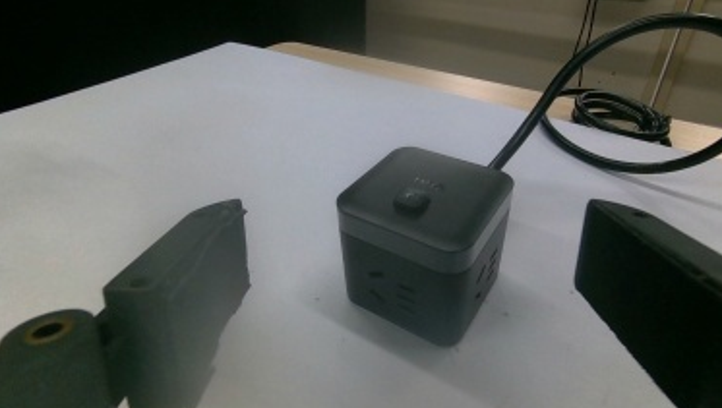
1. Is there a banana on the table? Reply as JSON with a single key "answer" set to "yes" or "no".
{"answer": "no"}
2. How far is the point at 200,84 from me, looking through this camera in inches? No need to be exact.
about 18 in
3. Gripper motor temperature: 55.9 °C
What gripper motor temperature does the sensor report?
55.9 °C
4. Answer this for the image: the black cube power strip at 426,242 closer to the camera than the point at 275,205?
yes
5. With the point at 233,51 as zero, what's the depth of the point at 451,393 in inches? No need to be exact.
about -15 in
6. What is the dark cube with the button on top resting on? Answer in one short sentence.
The cube is resting on a white surface.
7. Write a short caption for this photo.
Gripper fingers around a cube-shaped power strip
